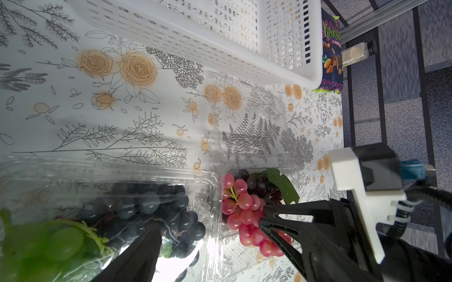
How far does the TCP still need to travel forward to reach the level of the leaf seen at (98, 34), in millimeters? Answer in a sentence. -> Depth-wise, along the approach, the leaf seen at (98, 34) lies in front of the fingers by 147 mm.
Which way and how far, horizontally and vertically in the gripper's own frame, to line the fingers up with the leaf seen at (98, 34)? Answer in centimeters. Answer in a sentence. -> The alignment correction needed for the leaf seen at (98, 34) in the gripper's frame is 14.6 cm to the left and 10.7 cm up.
